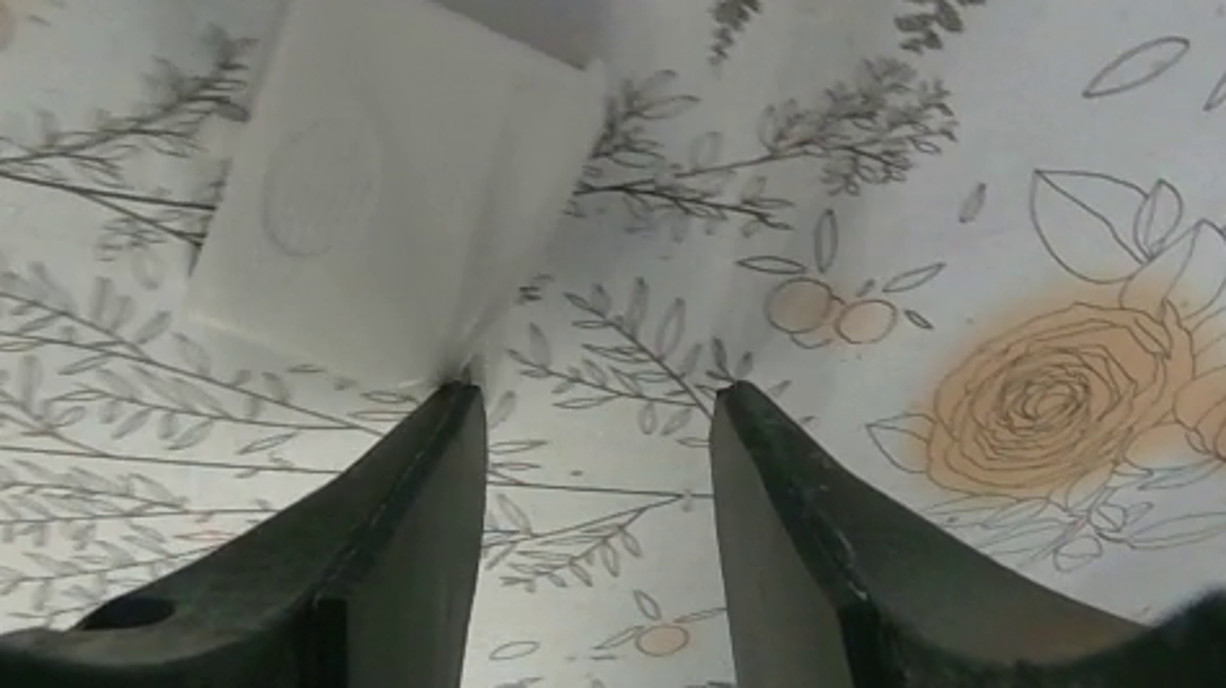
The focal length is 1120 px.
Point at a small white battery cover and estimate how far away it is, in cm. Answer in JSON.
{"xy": [412, 151], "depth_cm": 12.4}
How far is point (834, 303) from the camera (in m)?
0.149
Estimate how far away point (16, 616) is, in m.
0.170
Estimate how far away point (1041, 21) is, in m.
0.126
